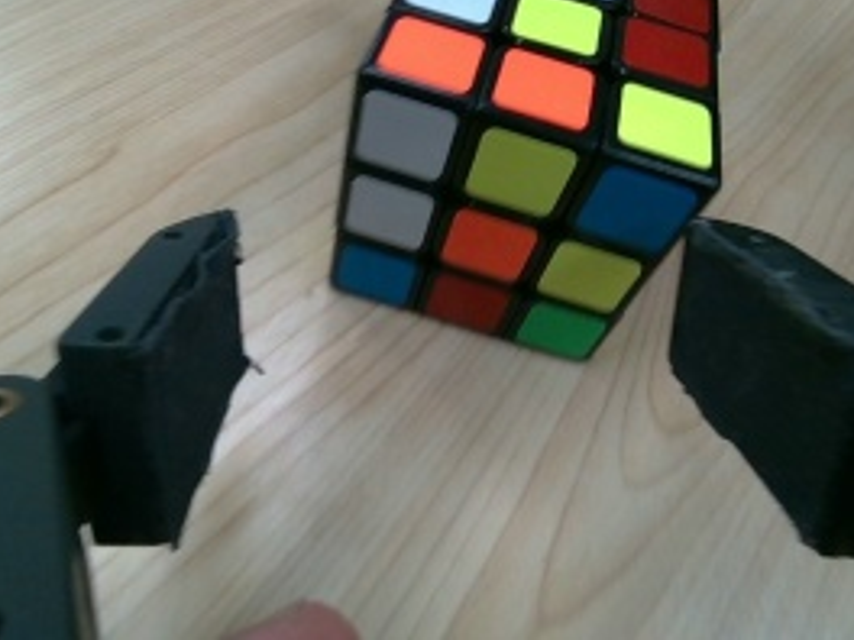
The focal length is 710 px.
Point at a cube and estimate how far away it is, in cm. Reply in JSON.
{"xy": [528, 140], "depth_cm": 10.9}
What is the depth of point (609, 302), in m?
0.13
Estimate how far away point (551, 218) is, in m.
0.12
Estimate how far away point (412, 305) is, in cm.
14.5
